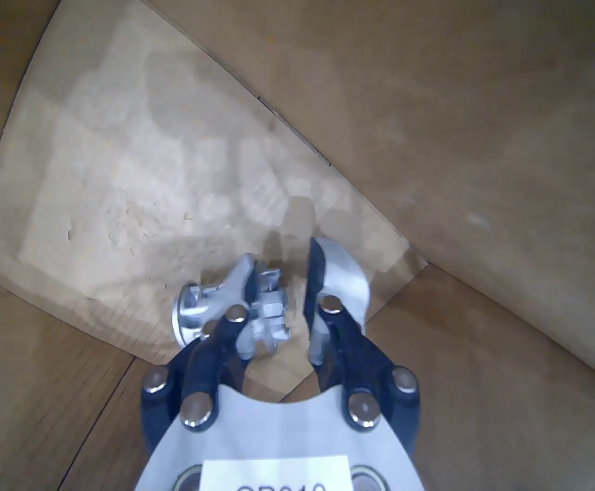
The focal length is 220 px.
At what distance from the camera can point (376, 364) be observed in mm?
76

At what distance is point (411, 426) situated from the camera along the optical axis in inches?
2.56
